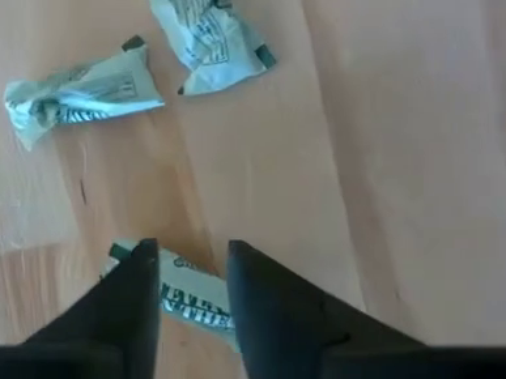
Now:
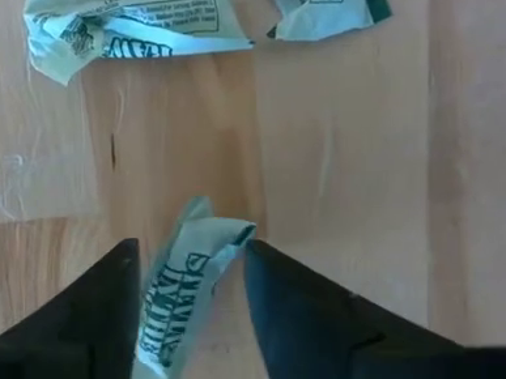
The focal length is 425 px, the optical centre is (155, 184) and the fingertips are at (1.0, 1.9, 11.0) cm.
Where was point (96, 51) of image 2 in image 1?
[52, 122]
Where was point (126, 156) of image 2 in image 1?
[92, 194]
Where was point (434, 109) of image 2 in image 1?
[333, 130]
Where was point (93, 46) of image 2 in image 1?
[50, 119]
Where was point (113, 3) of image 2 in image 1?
[59, 87]
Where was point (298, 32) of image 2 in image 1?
[200, 87]
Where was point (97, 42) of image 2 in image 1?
[52, 116]
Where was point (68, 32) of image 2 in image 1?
[32, 111]
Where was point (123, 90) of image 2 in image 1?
[84, 145]
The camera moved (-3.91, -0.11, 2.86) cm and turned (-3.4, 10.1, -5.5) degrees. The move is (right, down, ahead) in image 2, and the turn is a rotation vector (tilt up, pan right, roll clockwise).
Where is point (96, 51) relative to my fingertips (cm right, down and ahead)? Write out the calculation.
In image 1: (52, 122)
Lens distortion: small
Without the rotation = (52, 122) rotated by (3.4, -10.1, 5.5) degrees = (-25, 77)
Parallax in x = -25 − 96 = -121 px
Pixels from centre = -25 − 155 = -180 px
Depth = (focal length × move right − pixels from centre × move ahead) / parallax = (425 × (-3.91) − (-180) × 2.86) / (-121) = (-1661.75 − (-514.8)) / (-121) = -1146.95 / (-121) = 9.5 cm
Right of the camera = (x − centre x) × depth / focal length = (96 − 155) × 9.5 / 425 = -1.3 cm
Down from the camera = (y − centre y) × depth / focal length = (51 − 184) × 9.5 / 425 = -3.0 cm
Offset = (right, down, depth) − fingertips = (-1.3, -3.0, 9.5) − (1.0, 1.9, 11.0) = (-2.3, -4.9, -1.5) cm
Is that point where the fingertips would close? no
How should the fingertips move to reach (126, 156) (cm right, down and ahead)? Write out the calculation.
In image 1: (92, 194)
Lens distortion: small
Without the rotation = (92, 194) rotated by (3.4, -10.1, 5.5) degrees = (13, 159)
Parallax in x = 13 − 126 = -113 px
Pixels from centre = 13 − 155 = -142 px
Depth = (focal length × move right − pixels from centre × move ahead) / parallax = (425 × (-3.91) − (-142) × 2.86) / (-113) = (-1661.75 − (-406.12)) / (-113) = -1255.63 / (-113) = 11.1 cm
Right of the camera = (x − centre x) × depth / focal length = (126 − 155) × 11.1 / 425 = -0.8 cm
Down from the camera = (y − centre y) × depth / focal length = (156 − 184) × 11.1 / 425 = -0.7 cm
Offset = (right, down, depth) − fingertips = (-0.8, -0.7, 11.1) − (1.0, 1.9, 11.0) = (-1.8, -2.6, 0.1) cm
Is that point where the fingertips would close? no
